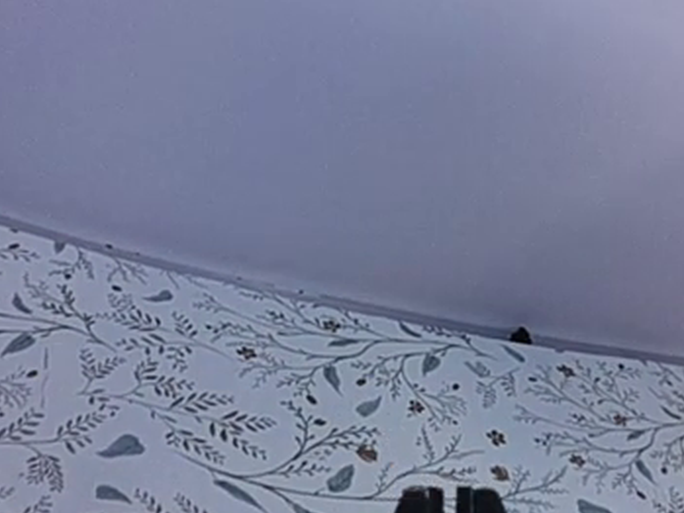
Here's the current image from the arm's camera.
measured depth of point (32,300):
50.6 centimeters
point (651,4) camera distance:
50.9 centimeters
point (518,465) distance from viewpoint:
50.6 centimeters
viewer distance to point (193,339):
53.1 centimeters
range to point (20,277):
52.1 centimeters
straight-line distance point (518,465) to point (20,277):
43.2 centimeters
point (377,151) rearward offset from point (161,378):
9.7 centimeters
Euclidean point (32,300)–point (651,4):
58.0 centimeters
